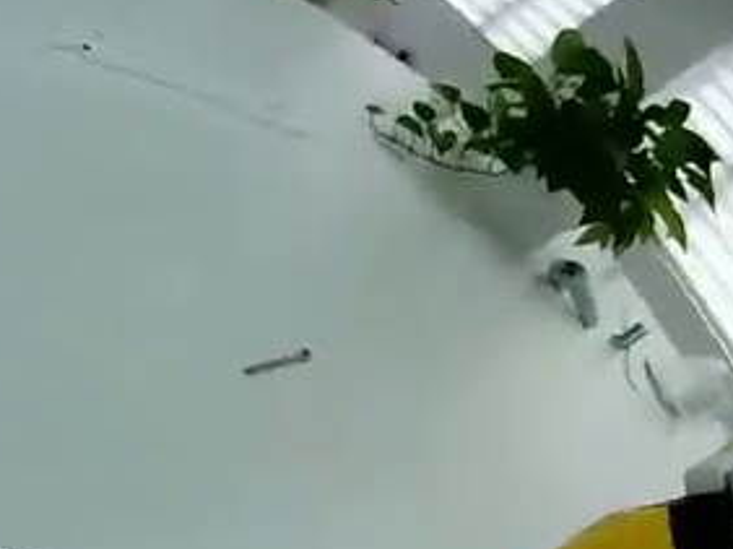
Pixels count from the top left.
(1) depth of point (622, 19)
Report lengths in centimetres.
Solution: About 253.2 cm.
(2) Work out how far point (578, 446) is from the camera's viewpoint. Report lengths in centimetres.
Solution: About 51.3 cm.
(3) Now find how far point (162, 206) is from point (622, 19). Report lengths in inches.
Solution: About 116.6 in.
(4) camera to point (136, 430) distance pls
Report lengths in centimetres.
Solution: About 21.3 cm.
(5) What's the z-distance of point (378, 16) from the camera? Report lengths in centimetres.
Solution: About 310.8 cm.
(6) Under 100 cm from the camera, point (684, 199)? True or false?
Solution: True.
